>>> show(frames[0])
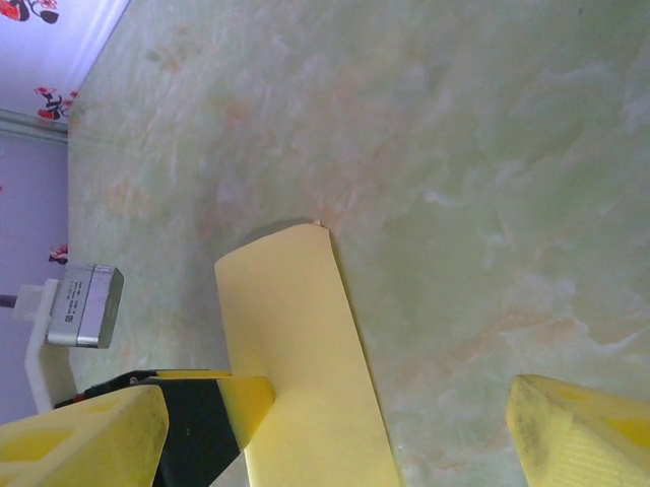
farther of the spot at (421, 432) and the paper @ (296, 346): The paper @ (296, 346).
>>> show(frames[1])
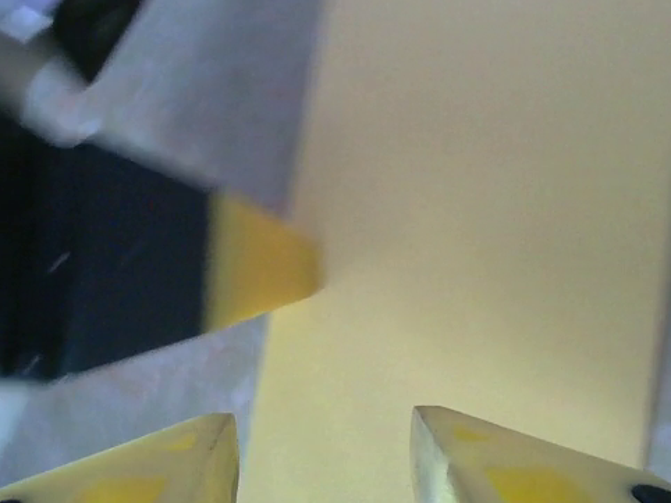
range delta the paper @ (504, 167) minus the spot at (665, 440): 2.8cm.
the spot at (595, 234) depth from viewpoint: 14.1cm.
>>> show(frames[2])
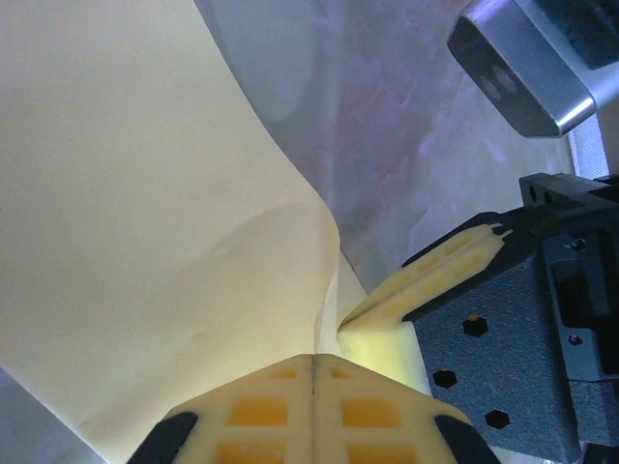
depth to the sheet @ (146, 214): 10.9cm.
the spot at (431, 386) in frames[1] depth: 16.8cm.
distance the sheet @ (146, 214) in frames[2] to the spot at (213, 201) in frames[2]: 2.1cm.
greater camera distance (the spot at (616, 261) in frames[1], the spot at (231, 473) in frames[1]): The spot at (616, 261) in frames[1].
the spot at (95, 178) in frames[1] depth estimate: 12.9cm.
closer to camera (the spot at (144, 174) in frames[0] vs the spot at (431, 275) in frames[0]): The spot at (431, 275) in frames[0].
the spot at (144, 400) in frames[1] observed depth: 26.2cm.
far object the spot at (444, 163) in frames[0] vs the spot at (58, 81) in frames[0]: The spot at (58, 81) in frames[0].
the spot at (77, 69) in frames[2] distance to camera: 10.1cm.
